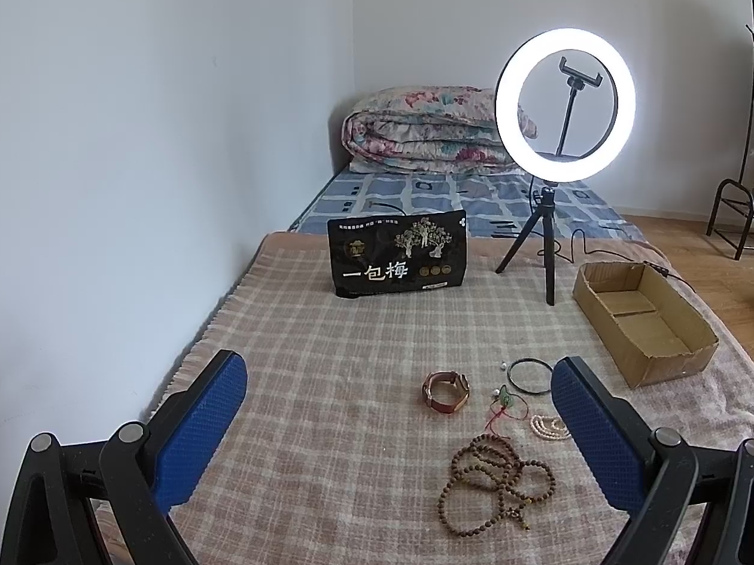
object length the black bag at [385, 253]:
23.7 cm
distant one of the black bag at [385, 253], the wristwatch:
The black bag
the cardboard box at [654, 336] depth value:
50.0 cm
